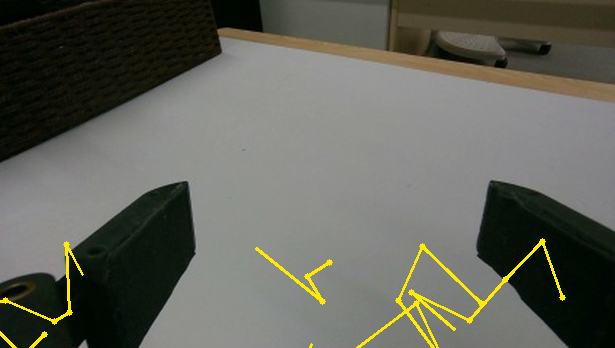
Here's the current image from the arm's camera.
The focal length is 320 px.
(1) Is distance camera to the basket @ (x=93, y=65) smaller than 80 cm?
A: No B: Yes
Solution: B
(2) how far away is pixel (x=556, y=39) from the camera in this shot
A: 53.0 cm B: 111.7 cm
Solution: B
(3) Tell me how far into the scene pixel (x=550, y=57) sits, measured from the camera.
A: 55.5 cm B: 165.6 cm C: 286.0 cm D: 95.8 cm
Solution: B
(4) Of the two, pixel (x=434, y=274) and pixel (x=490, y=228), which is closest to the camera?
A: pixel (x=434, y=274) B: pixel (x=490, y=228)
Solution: B
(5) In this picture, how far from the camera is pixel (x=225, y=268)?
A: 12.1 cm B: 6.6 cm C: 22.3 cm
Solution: C
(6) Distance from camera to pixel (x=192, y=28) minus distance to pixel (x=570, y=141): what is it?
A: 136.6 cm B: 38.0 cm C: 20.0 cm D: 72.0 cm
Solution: C
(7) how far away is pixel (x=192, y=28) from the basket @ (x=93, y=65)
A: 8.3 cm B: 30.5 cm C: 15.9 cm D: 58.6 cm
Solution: C
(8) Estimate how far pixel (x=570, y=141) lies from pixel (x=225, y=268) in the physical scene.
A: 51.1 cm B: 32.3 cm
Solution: B
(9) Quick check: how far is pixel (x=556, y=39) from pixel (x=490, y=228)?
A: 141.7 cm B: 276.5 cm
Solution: A
